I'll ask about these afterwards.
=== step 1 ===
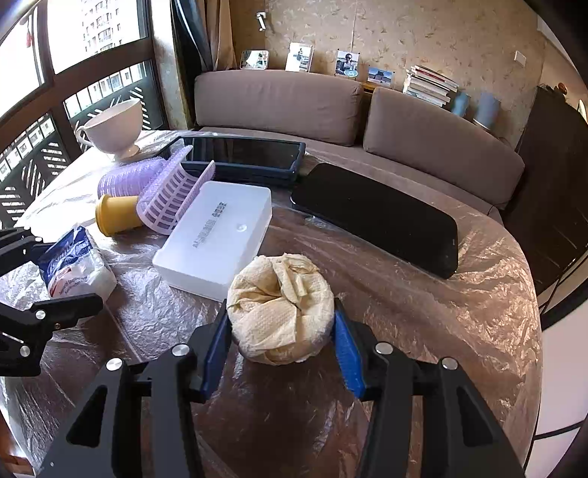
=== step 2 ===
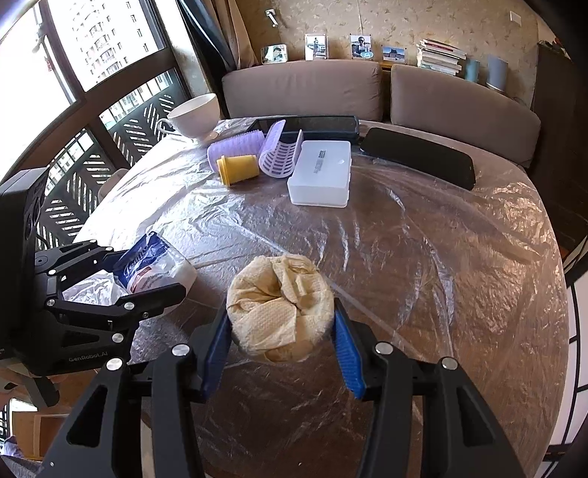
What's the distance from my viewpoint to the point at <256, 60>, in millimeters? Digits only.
1141
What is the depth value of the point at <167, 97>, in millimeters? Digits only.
1166
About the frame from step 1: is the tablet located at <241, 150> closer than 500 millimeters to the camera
yes
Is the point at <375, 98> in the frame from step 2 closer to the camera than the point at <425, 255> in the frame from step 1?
no
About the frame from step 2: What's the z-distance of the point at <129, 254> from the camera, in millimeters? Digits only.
157
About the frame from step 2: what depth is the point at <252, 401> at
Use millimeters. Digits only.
125
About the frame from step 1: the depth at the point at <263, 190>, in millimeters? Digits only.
159
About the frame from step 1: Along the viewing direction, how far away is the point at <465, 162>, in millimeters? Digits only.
879
